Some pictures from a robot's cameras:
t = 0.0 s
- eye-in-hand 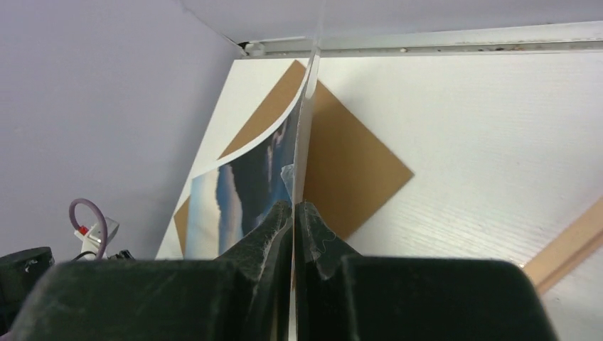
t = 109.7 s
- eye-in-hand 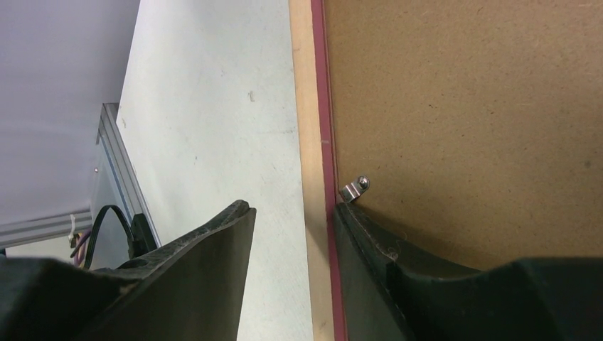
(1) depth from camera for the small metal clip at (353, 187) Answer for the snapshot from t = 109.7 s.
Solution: Around 14.4 centimeters.
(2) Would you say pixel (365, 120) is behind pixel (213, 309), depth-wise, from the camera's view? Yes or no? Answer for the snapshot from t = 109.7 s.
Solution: Yes.
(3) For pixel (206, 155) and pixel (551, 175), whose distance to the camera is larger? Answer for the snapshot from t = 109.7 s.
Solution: Looks like pixel (206, 155).
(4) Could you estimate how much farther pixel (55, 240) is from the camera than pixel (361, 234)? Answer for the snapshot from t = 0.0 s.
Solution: Depth difference is 19.4 centimeters.
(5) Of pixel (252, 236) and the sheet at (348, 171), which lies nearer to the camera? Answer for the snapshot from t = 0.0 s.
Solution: The nearer one is pixel (252, 236).
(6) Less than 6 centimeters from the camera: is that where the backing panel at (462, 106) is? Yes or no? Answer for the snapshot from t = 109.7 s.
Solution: No.
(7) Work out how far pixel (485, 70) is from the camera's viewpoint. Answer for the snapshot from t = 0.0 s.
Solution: It's 32.6 centimeters away.
